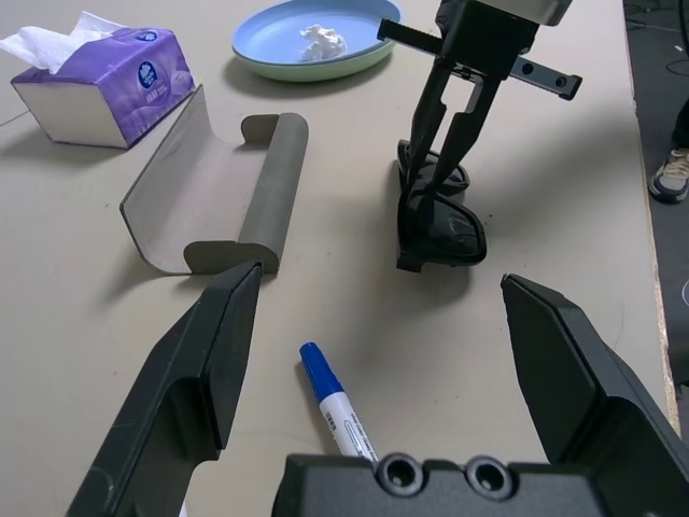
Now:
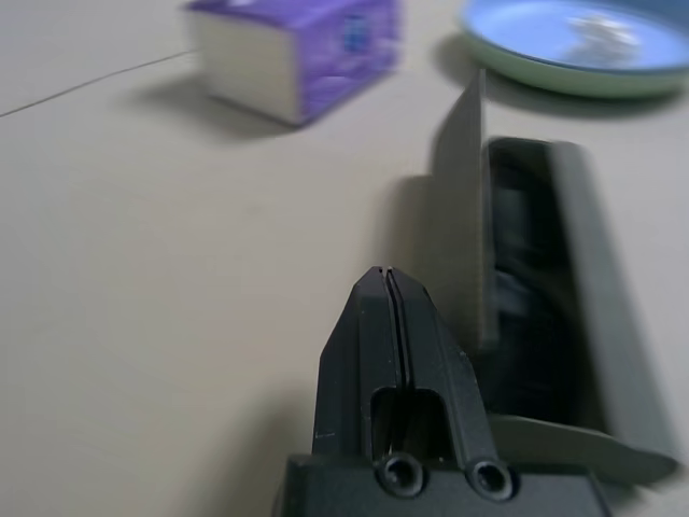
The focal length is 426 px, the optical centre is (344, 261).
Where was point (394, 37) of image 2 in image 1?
[185, 68]
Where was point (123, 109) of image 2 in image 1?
out of view
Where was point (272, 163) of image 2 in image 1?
[113, 175]
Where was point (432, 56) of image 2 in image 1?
[221, 75]
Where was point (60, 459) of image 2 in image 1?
[17, 358]
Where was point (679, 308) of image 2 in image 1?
[362, 187]
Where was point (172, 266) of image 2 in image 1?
[58, 252]
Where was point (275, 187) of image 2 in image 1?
[118, 190]
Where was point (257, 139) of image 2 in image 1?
[99, 163]
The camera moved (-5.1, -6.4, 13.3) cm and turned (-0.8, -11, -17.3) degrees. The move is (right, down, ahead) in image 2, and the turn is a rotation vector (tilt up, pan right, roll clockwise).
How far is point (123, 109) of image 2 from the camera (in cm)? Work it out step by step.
In image 1: out of view, so can't triangulate
Depth ≈ 29.7 cm
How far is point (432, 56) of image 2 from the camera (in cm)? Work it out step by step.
In image 1: (221, 75)
Lens distortion: small
Without the rotation = (221, 75) rotated by (0.8, 11, 17.3) degrees = (364, 57)
Disparity in x = 364 - 432 = -68 px
Pixels from centre = 364 - 344 = 20 px
Depth = (focal length * move right - pixels from centre * move ahead) / disparity = (426 * (-5.1) - 20 * 13.3) / (-68) = (-2172.6 - 266) / (-68) = -2438.6 / (-68) = 35.9 cm
